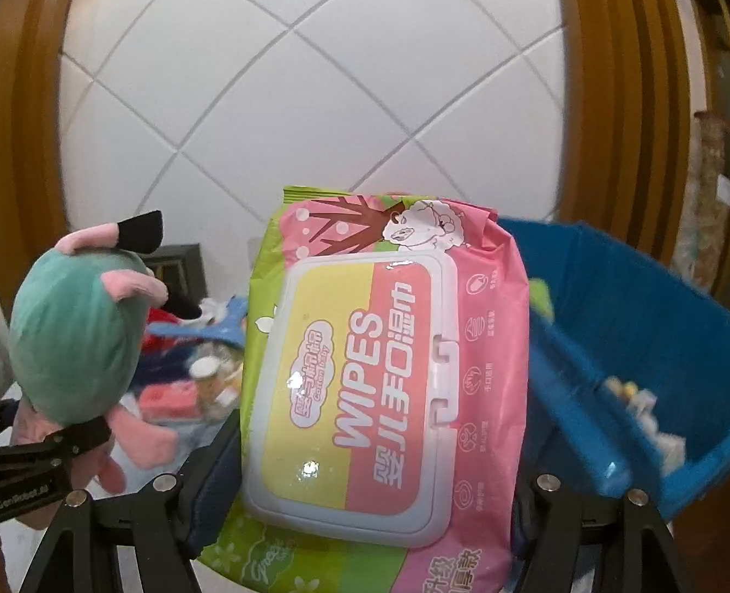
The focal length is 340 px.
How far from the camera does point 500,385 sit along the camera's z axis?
0.268 ft

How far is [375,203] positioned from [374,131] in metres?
0.677

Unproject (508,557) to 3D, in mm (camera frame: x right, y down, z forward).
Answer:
(38, 66, 62)

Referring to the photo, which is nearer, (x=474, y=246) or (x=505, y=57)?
(x=474, y=246)

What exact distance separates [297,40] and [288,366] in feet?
2.618

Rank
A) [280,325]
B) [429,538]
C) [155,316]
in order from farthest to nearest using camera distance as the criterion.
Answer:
1. [155,316]
2. [280,325]
3. [429,538]

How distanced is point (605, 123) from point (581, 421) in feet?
2.728

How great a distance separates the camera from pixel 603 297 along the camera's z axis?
502mm

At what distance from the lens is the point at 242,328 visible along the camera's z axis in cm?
56.6

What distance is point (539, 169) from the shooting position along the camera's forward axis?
0.758 m

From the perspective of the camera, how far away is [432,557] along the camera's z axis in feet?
0.221

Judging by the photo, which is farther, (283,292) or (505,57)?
(505,57)

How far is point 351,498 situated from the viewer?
2.96 inches

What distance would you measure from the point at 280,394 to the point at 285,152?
735 mm

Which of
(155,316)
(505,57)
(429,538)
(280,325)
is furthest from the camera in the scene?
(505,57)

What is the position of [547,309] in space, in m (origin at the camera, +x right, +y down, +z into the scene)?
(0.331, 0.018, 0.551)

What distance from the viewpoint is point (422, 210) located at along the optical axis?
11.9 centimetres

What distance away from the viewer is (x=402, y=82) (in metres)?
0.658

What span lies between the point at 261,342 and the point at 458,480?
0.072 meters

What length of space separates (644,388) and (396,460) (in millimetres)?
537

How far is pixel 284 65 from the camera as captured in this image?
61.9 cm

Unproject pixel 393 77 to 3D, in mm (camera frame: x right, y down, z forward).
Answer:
(67, -504, 651)
